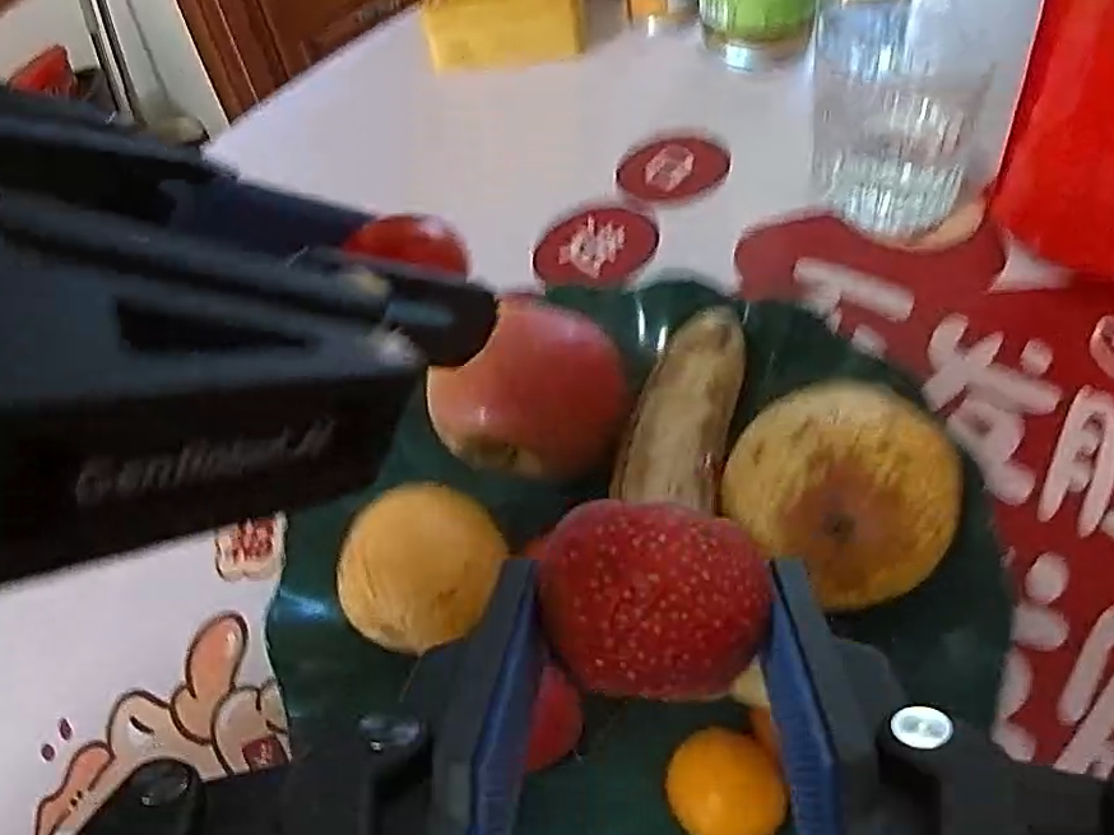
**Assuming the red speckled fruit seen at (x=658, y=601) and the small orange seen at (x=722, y=784) were identical in real size, which would cover more pixels, the red speckled fruit seen at (x=658, y=601) or the small orange seen at (x=722, y=784)?**
the red speckled fruit

**Would `dist(the red speckled fruit seen at (x=658, y=601)) > dist(the small orange seen at (x=722, y=784))` evaluate to true, with dist measured from the camera?**
no

**To reach the small orange seen at (x=722, y=784) starting at the cherry tomato seen at (x=409, y=239), which would be the wrong way to move in the image, left or right?**
left

**Suppose the frame were flipped horizontally; would the red speckled fruit seen at (x=658, y=601) then be rightward of the cherry tomato seen at (x=409, y=239)?**
no

